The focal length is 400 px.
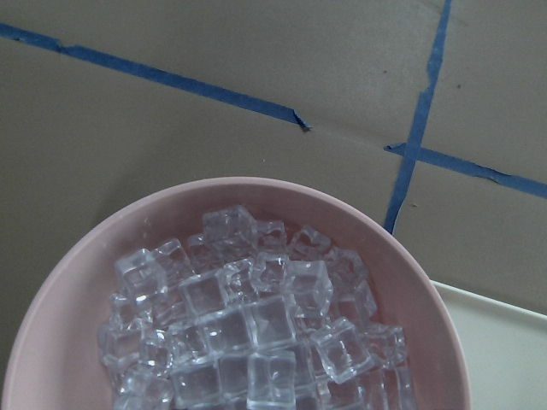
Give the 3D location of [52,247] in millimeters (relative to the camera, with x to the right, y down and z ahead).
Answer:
(-156, 31, 277)

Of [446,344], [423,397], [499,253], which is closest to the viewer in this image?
[446,344]

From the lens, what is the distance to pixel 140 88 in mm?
291

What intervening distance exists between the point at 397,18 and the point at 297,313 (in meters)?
0.23

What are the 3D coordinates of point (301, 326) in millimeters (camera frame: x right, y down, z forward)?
(14, 66, 212)

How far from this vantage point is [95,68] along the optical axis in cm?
29.2

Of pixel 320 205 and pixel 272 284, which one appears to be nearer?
pixel 320 205

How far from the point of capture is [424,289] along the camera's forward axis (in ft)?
0.59

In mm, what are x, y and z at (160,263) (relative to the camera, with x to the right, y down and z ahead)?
(-63, 33, 220)

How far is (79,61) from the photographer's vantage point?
0.29 metres

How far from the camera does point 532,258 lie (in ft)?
0.92

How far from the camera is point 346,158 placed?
0.29m

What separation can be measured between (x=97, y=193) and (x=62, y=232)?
0.04 metres

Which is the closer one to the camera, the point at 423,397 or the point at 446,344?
the point at 446,344

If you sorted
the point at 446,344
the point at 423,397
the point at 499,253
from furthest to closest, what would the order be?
the point at 499,253
the point at 423,397
the point at 446,344

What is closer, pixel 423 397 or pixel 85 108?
pixel 423 397

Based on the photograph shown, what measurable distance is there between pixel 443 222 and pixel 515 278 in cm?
6.4

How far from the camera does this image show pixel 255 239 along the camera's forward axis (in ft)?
0.73

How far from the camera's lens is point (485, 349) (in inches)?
10.64

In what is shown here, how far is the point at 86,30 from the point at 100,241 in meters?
0.20

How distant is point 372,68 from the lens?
295 mm

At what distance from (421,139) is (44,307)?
10.08 inches

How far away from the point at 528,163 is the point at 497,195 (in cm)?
3.4
